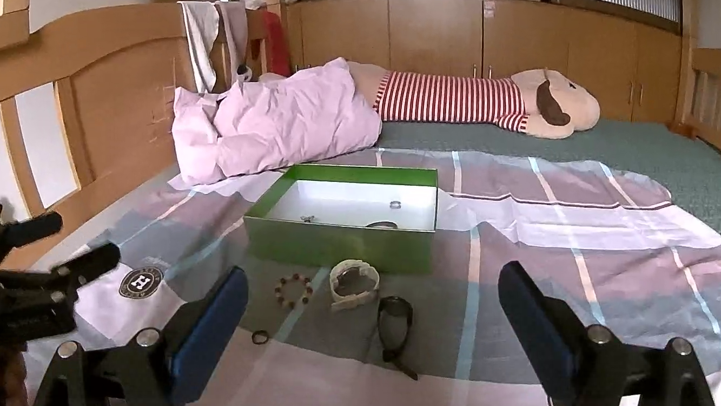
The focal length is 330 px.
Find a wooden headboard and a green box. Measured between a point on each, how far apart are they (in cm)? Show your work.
Wooden headboard: at (114, 66), depth ≈ 54.2 cm
Green box: at (342, 197), depth ≈ 63.2 cm
Gap across the image ≈ 59.1 cm
Depth gap = 63.2 − 54.2 = 9.0 cm
Straight-line distance = √(gap across the image² + depth gap²) = √(59.1² + 9.0²) = 59.8 cm
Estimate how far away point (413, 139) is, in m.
0.967
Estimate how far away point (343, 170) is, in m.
0.617
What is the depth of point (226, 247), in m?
0.496
